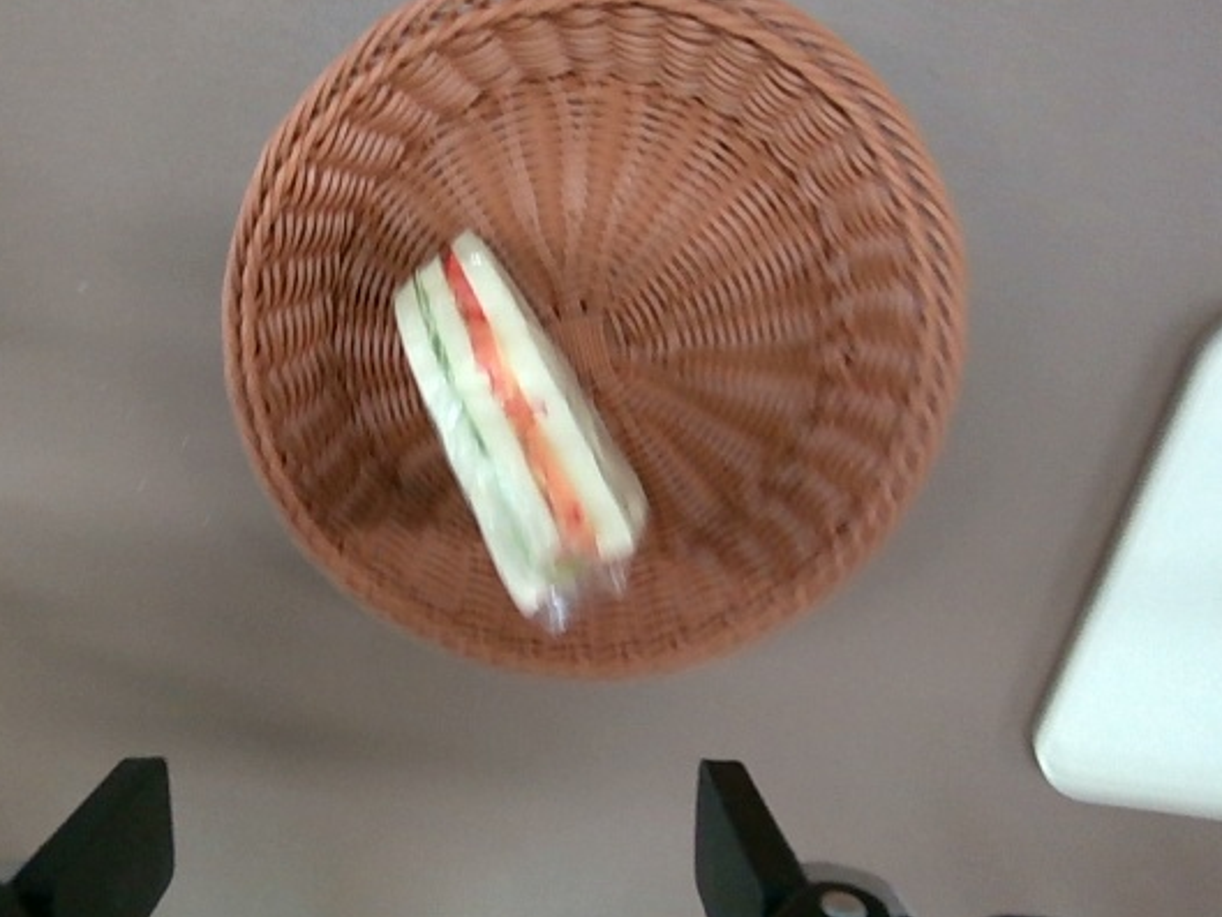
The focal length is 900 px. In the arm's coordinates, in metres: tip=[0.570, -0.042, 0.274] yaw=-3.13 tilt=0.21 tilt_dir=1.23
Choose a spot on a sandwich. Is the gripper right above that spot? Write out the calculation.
Sandwich: at (550, 486)
Where the gripper would land: (504, 460)
Offset right in the picture ≈ 0.017 m
Offset up in the picture ≈ -0.006 m
Picture right, in the arm's axes = (cos(yaw), sin(yaw)) = (cos(-3.13), sin(-3.13)) = (-1.000, -0.012)
Picture up, in the arm's axes = (-sin(yaw), cos(yaw)) = (0.012, -1.000)
Move = offset right × picture right + offset up × picture up = 0.017 × (-1.000, -0.012) + (-0.006) × (0.012, -1.000) = (-0.017, 0.006) m
Target = tip + move = (0.570, -0.042) + (-0.017, 0.006) = (0.553, -0.036) m
Distance to move = √((-0.017)² + 0.006²) = 0.018 m
Lined up (within 0.02 m)? 0.018 < 0.02, so yes
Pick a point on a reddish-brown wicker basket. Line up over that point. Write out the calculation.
Reddish-brown wicker basket: at (710, 197)
Where the gripper would land: (504, 460)
Offset right in the picture ≈ 0.081 m
Offset up in the picture ≈ 0.087 m
Picture right, in the arm's axes = (cos(yaw), sin(yaw)) = (cos(-3.13), sin(-3.13)) = (-1.000, -0.012)
Picture up, in the arm's axes = (-sin(yaw), cos(yaw)) = (0.012, -1.000)
Move = offset right × picture right + offset up × picture up = 0.081 × (-1.000, -0.012) + 0.087 × (0.012, -1.000) = (-0.080, -0.088) m
Target = tip + move = (0.570, -0.042) + (-0.080, -0.088) = (0.490, -0.130) m
Distance to move = √((-0.080)² + (-0.088)²) = 0.119 m
Lined up to begin with (within 0.02 m)? 0.119 ≥ 0.02, so no
